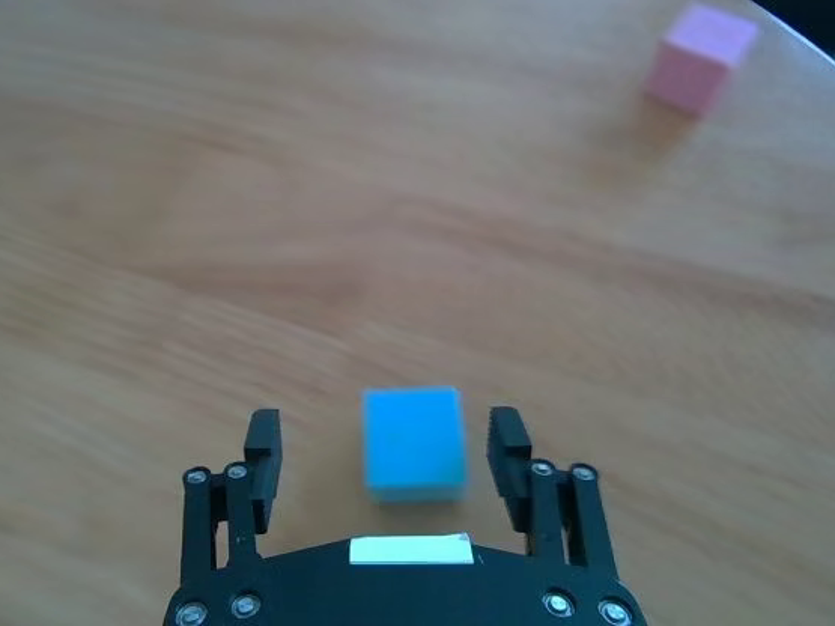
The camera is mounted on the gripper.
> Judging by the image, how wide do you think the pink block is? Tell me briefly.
For the pink block, the width is 30 millimeters.
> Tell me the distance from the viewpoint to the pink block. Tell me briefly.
The distance from the camera to the pink block is 249 millimeters.
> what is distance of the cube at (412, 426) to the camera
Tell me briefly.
The cube at (412, 426) has a depth from the camera of 184 millimeters.
